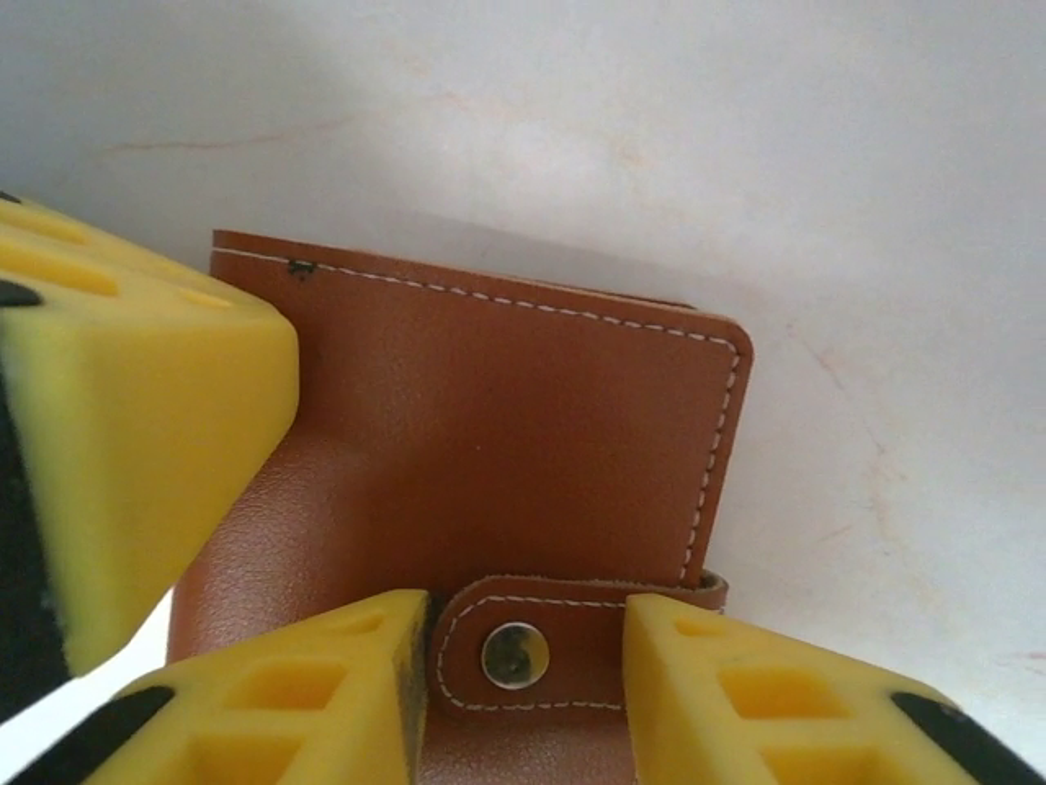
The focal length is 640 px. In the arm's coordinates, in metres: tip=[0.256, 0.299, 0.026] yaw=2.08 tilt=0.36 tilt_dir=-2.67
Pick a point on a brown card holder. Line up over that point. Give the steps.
Brown card holder: at (507, 426)
Spot straight below the gripper: (529, 622)
Error right in the image ≈ -0.003 m
Error up in the image ≈ 0.029 m
Image right, in the arm's axes = (cos(yaw), sin(yaw)) = (cos(2.08), sin(2.08)) = (-0.487, 0.873)
Image up, in the arm's axes = (-sin(yaw), cos(yaw)) = (-0.873, -0.487)
Move = error right × image right + error up × image up = -0.003 × (-0.487, 0.873) + 0.029 × (-0.873, -0.487) = (-0.024, -0.017) m
Target = tip + move = (0.256, 0.299) + (-0.024, -0.017) = (0.232, 0.282) m
Distance to move = √((-0.024)² + (-0.017)²) = 0.029 m
Lined up to begin with (within 0.02 m)? 0.029 ≥ 0.02, so no
